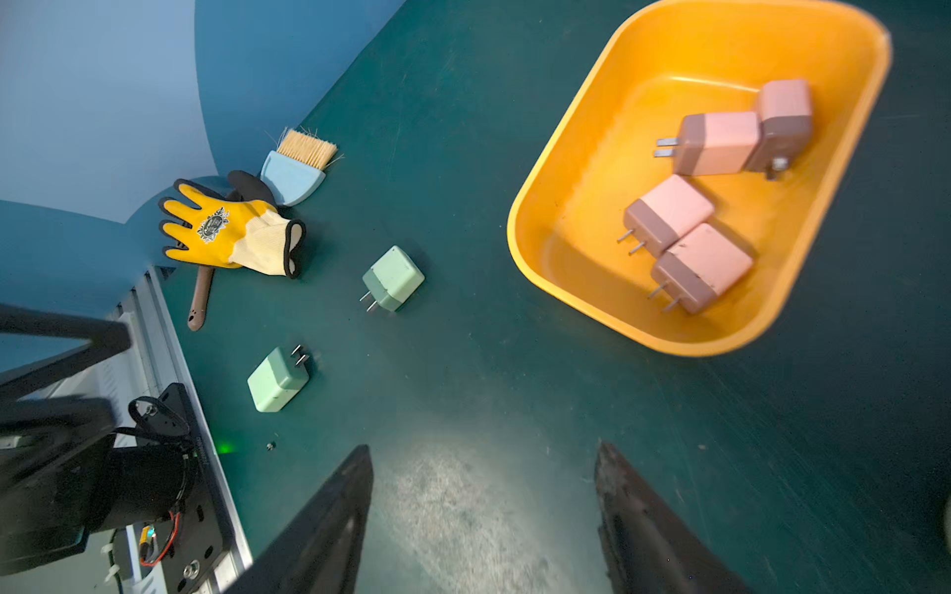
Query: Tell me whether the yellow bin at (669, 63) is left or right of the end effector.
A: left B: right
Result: B: right
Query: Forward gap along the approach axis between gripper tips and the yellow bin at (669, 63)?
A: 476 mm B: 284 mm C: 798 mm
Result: B: 284 mm
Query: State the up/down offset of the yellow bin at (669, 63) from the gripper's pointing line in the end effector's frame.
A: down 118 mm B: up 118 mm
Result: B: up 118 mm
